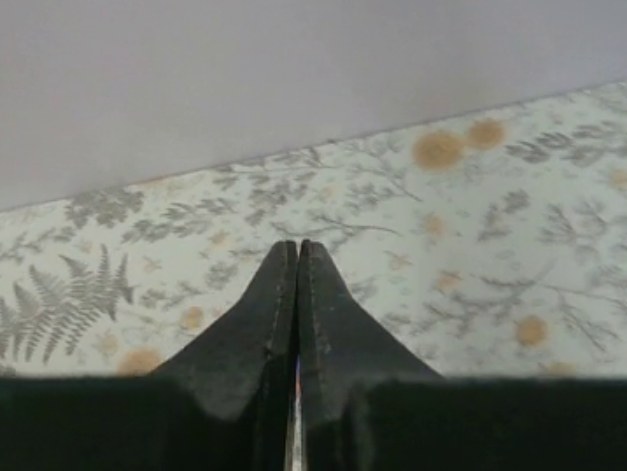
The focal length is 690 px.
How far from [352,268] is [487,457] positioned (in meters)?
0.493

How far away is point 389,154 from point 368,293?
122mm

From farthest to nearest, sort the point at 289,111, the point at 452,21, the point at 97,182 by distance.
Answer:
1. the point at 97,182
2. the point at 289,111
3. the point at 452,21

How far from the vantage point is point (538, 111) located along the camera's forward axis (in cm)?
54.1

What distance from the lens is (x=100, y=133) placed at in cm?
56.2

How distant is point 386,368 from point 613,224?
0.448 metres

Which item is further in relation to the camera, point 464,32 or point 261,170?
point 261,170

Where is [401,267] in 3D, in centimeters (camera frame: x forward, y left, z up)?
(51.4, -6.5, -2.3)

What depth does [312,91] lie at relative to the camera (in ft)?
1.736

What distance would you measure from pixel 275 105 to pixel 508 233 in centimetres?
20.3

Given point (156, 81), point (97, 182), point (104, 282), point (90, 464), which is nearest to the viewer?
point (90, 464)

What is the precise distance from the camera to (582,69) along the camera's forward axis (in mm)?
519

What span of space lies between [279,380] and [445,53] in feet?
1.501

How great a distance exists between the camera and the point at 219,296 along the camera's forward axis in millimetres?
547

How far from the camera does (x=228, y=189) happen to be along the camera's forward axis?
1.949 ft

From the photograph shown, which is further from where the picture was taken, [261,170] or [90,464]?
[261,170]

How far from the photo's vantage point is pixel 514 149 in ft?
1.743

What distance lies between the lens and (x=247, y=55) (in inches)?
19.26

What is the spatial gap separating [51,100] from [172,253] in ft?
0.515

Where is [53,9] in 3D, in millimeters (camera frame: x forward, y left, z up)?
(440, 173, 150)

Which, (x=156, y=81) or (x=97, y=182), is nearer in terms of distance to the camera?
(x=156, y=81)

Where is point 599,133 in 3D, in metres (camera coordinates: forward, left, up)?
(0.517, -0.217, 0.077)

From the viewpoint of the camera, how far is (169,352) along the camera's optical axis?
53.6 centimetres
